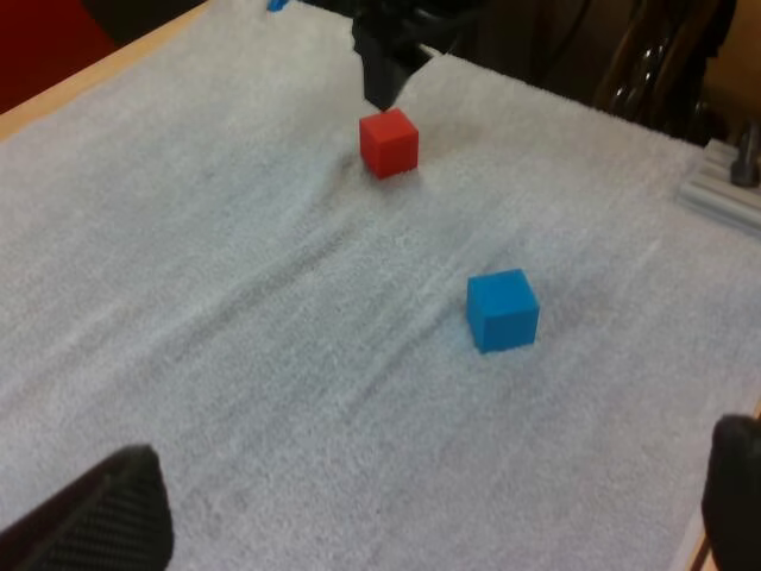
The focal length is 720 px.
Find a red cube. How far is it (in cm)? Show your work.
Position in the image: (387, 133)
Opposite edges: (362, 151), (418, 135)
Span in the image = √((418 - 362)² + (151 - 135)²) = 58 px
Real span ≈ 5.2 cm
Depth = focal length × real span / span in the image = 720 × 5.2 / 58 = 64.6 cm
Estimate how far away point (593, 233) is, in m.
0.59
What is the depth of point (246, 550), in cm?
41.4
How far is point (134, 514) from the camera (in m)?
0.09
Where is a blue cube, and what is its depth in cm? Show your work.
Position in the image: (503, 306)
Opposite edges: (496, 274), (509, 348)
Span in the image = √((509 - 496)² + (348 - 274)²) = 75 px
Real span ≈ 5.3 cm
Depth = focal length × real span / span in the image = 720 × 5.3 / 75 = 50.9 cm
